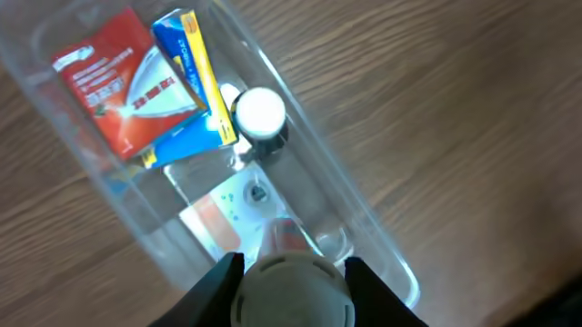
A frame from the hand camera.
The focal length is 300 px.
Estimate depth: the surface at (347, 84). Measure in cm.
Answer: 29.8 centimetres
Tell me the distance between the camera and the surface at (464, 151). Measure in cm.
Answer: 31.4 centimetres
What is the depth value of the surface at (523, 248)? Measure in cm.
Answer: 32.6 centimetres
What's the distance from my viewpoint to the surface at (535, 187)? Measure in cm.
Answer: 32.5 centimetres
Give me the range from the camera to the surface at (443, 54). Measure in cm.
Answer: 30.8 centimetres
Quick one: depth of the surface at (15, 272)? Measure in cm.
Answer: 26.9 centimetres
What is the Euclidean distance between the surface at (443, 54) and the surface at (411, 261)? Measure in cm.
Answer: 22.0 centimetres
